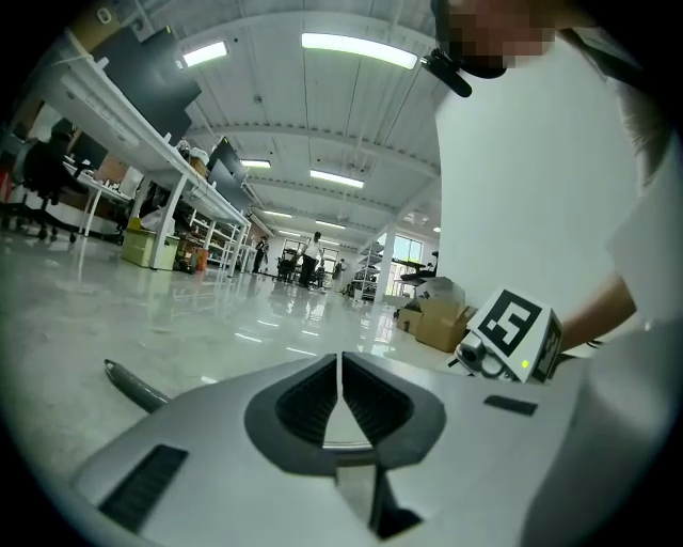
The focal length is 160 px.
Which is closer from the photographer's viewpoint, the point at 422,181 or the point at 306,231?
the point at 422,181

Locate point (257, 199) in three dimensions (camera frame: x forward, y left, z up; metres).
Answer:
(4.989, 2.919, 2.636)

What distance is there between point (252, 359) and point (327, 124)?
3521 millimetres

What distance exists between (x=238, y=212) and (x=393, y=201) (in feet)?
13.40

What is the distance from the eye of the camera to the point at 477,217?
787 millimetres

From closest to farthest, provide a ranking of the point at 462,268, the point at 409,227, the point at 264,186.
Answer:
the point at 462,268, the point at 264,186, the point at 409,227

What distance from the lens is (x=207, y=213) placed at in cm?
145.2

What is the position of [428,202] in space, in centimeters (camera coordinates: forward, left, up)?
(379.6, -236.0, 192.7)

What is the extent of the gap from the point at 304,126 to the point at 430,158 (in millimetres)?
2503

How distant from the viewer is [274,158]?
3.34 meters

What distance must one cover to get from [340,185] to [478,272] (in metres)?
4.27

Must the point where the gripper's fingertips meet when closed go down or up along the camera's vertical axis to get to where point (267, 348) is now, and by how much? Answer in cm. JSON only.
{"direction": "down", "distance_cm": 14.7}

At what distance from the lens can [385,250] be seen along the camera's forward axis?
4.95m

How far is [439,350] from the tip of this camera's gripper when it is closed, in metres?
0.73

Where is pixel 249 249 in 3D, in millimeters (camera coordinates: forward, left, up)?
(4161, 2589, 695)

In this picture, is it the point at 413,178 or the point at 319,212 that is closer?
the point at 413,178

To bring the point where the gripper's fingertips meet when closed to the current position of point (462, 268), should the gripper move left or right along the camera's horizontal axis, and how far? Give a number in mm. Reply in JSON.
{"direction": "right", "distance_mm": 760}

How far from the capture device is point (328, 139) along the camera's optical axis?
2454 millimetres

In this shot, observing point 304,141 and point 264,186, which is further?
point 264,186

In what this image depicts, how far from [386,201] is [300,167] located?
2604 millimetres

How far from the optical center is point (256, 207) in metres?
5.11

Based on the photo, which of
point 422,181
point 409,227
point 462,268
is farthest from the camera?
point 409,227

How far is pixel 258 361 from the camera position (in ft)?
1.01

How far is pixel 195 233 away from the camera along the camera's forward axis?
11.194ft

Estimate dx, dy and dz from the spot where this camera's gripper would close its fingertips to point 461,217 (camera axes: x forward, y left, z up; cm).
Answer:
(82.2, -83.6, 44.9)

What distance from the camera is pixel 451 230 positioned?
3.342 ft

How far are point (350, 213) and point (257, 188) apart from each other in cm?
322.2
